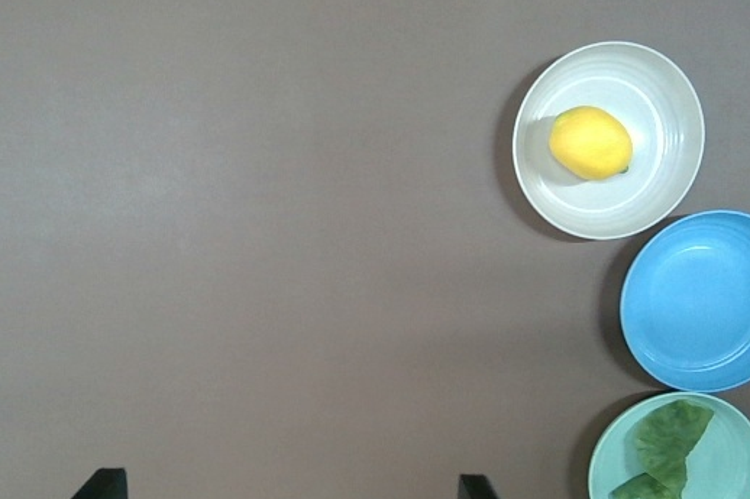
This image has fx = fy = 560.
To grasp the lemon at (x=590, y=139), the gripper must open about 8.3 cm.
The camera sees the lemon at (x=590, y=139) at a depth of 52.9 cm.
